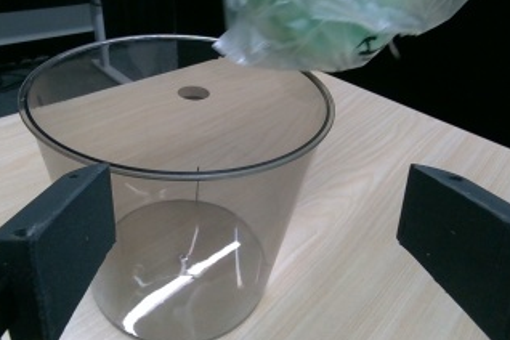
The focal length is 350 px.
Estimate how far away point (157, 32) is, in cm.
256.6
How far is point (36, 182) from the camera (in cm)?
34.9
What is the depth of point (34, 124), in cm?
14.7
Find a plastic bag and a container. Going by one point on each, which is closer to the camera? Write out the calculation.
Plastic bag: pixel (284, 37), depth: about 18.8 cm
Container: pixel (206, 129), depth: about 26.6 cm
Depths: 18.8 < 26.6
Closer to the camera: plastic bag
